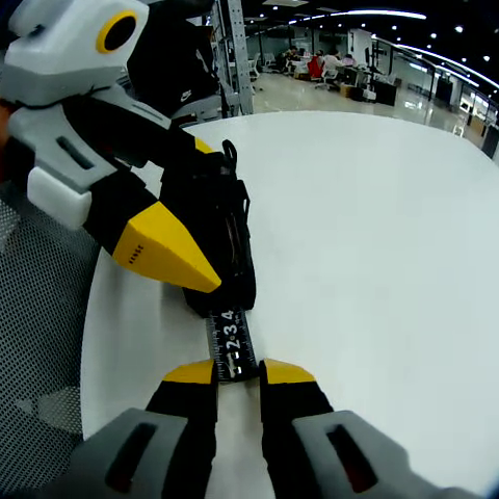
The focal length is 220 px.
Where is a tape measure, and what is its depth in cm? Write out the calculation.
Position in the image: (231, 347)
Edges: (211, 350), (250, 341)
Apparent span = sqrt((250 - 211)^2 + (350 - 341)^2) = 40 px
Physical span: about 2.4 cm
Depth = focal length * physical span / apparent span = 220 * 2.4 / 40 = 13.2 cm
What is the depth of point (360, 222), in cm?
18.6
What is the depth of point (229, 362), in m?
0.117
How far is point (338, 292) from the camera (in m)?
0.148
